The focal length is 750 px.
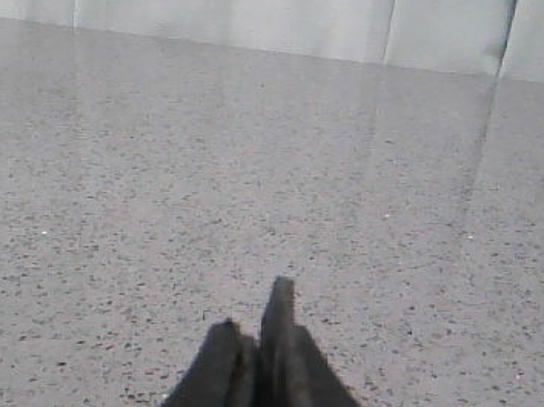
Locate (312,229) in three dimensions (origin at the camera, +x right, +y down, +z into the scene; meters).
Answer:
(0.021, 0.013, 0.381)

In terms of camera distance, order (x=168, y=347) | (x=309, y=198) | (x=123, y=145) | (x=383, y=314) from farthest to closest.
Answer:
(x=123, y=145) → (x=309, y=198) → (x=383, y=314) → (x=168, y=347)

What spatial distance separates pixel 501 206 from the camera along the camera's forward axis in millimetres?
437

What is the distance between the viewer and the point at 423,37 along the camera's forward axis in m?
0.756

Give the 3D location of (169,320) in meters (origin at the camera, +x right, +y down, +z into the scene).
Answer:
(-0.039, 0.045, 0.290)

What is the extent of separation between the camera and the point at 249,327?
0.953 feet

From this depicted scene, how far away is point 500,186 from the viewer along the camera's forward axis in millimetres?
467

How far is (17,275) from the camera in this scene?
308mm

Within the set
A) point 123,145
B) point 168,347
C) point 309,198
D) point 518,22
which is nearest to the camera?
point 168,347

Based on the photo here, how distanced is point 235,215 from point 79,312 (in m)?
0.118

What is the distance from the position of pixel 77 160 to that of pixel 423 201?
0.199 meters

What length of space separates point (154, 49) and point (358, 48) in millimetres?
206

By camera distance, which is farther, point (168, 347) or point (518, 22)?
point (518, 22)

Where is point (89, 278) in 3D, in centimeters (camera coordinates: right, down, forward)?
(-7.5, 3.1, 31.1)

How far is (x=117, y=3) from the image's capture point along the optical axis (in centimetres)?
76.4

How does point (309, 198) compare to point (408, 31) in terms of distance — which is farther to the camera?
point (408, 31)

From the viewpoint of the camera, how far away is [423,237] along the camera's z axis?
1.262 ft

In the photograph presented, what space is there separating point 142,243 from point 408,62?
0.491 m

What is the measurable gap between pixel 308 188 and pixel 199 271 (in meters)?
0.122

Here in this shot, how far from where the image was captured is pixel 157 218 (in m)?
0.373

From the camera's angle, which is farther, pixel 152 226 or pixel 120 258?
pixel 152 226

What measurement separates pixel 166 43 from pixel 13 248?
1.497 ft

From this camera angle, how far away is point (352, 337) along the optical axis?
0.958 ft
